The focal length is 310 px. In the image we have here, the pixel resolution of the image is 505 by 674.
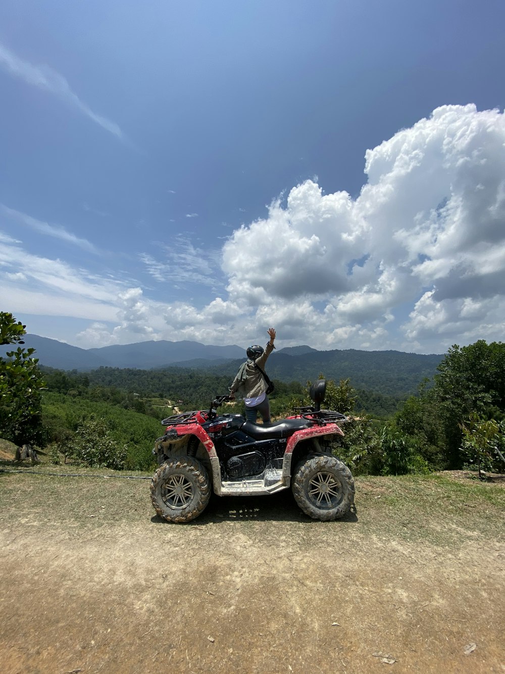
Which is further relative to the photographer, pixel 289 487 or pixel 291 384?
pixel 291 384

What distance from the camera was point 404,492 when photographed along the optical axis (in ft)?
16.8

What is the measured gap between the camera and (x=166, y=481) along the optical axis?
165 inches

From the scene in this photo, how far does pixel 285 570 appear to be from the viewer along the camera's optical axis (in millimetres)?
3088

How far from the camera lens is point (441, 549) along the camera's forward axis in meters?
3.44

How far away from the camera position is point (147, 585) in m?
2.86

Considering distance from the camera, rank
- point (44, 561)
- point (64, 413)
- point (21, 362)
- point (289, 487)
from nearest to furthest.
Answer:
point (44, 561)
point (289, 487)
point (21, 362)
point (64, 413)

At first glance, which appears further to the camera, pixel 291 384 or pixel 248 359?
pixel 291 384

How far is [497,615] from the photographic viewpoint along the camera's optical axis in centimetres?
250

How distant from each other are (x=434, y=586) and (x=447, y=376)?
2515 centimetres

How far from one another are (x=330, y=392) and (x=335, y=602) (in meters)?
11.2

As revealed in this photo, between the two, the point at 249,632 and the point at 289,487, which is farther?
the point at 289,487

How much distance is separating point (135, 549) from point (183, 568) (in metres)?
0.69

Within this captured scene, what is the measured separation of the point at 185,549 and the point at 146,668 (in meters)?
1.40

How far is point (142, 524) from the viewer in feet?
13.3

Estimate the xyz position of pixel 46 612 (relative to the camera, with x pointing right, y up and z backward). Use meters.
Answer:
(-1.66, -2.22, -2.54)

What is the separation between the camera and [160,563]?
3.20m

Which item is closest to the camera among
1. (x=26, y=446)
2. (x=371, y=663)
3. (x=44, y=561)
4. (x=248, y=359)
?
(x=371, y=663)

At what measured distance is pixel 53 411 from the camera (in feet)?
143

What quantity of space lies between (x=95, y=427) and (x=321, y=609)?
74.4 ft

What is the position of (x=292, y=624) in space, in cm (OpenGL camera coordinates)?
(31, -222, -244)

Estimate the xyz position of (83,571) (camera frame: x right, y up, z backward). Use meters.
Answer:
(-1.65, -2.29, -3.07)

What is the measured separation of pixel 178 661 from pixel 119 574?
1183 mm
